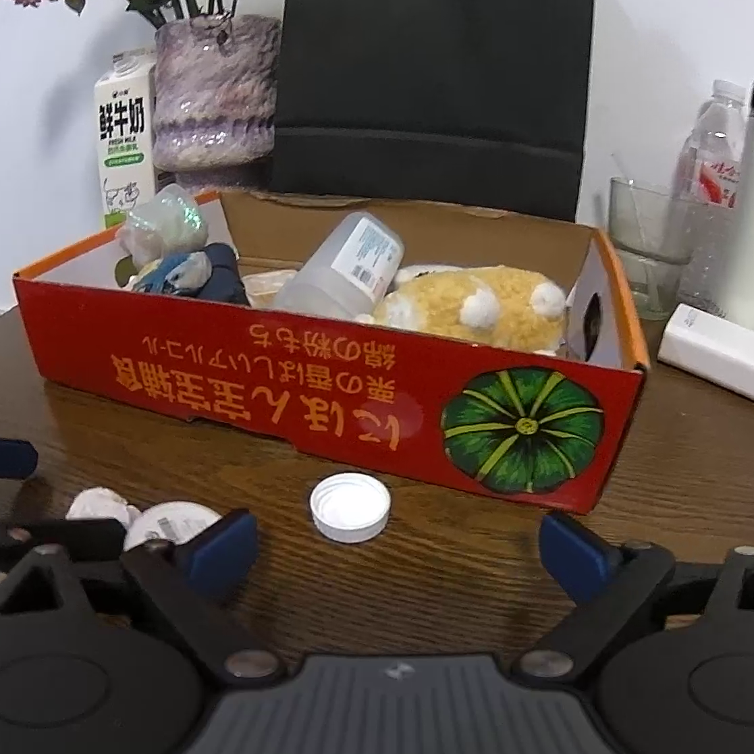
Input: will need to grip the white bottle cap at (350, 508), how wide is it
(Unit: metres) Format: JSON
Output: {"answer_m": 0.030}
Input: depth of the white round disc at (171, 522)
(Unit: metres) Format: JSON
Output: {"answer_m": 0.146}
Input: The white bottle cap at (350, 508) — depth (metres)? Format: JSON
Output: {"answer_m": 0.184}
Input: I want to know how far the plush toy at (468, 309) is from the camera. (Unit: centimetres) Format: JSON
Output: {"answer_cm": 19.9}
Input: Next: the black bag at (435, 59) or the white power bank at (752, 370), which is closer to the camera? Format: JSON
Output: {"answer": "white power bank"}
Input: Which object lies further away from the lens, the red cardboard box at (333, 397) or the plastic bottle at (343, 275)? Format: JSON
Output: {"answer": "plastic bottle"}
